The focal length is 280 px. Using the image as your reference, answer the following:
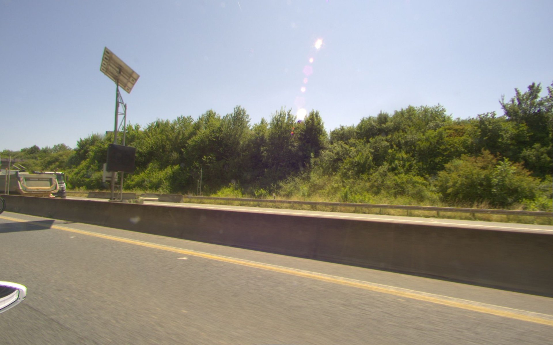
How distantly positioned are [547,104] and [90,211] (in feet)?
119

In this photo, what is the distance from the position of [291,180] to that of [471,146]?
18.5 meters

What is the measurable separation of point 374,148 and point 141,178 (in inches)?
1429

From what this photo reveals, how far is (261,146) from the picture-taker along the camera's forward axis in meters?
38.6

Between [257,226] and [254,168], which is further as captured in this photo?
[254,168]

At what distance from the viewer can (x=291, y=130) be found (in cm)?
3724

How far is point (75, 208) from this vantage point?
11.4 metres

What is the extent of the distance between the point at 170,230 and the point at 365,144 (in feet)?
97.1

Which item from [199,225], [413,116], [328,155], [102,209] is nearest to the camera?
[199,225]

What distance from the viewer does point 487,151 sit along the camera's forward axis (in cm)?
2505

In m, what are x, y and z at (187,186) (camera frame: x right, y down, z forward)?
(-13.42, 1.26, 42.59)

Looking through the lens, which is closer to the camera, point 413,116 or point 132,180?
point 413,116

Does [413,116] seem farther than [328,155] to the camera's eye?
No

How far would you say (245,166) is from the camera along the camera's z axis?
39.6 m

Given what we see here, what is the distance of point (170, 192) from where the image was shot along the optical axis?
42.0m

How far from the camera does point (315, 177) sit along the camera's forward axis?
33087mm

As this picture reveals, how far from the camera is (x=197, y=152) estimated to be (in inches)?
1715

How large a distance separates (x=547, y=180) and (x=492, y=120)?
6.37 metres

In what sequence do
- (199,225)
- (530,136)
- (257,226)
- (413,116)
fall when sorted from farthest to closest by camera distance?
(413,116)
(530,136)
(199,225)
(257,226)

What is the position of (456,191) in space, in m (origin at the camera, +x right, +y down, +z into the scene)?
(14.41, 1.01, 22.68)

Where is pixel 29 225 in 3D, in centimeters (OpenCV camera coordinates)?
(-834, 155, 952)

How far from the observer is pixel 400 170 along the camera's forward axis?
28.6m

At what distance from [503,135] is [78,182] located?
67.8 metres
